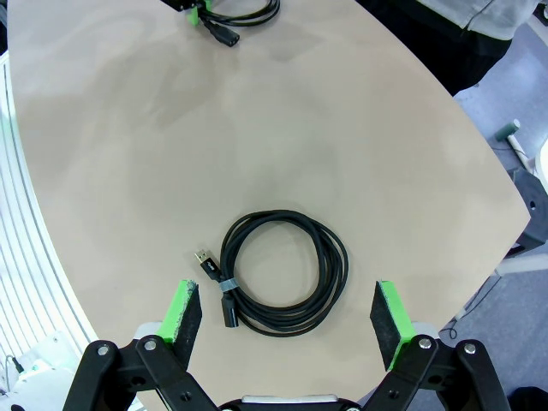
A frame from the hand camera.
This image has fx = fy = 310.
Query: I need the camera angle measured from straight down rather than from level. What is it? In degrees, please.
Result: 14 deg
